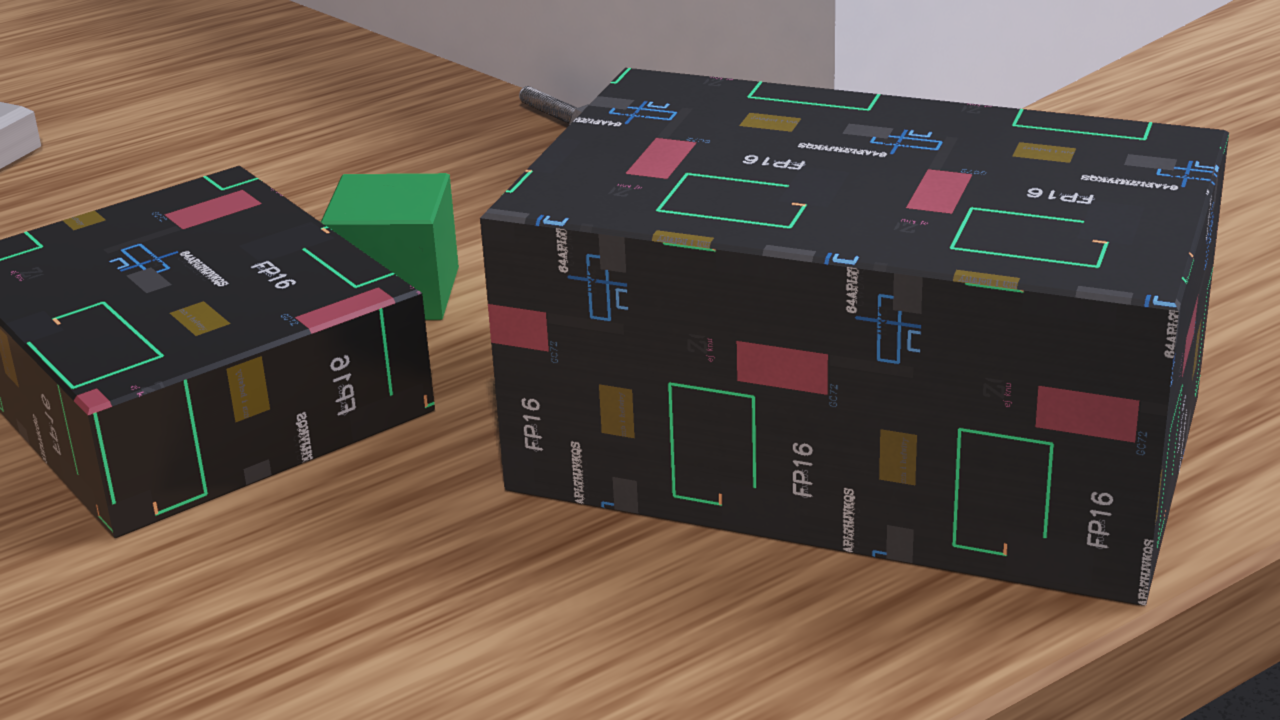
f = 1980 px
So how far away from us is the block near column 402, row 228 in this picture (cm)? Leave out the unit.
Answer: 43.1
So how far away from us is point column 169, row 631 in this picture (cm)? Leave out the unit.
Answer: 35.0
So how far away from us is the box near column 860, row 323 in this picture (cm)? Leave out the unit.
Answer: 33.6
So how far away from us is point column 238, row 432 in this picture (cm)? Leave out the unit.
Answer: 38.1
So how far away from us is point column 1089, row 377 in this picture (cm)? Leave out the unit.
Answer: 32.5
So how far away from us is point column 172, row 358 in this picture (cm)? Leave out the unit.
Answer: 37.5
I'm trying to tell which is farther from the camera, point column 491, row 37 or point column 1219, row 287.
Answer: point column 491, row 37
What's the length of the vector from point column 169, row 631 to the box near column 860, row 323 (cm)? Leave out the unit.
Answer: 13.3
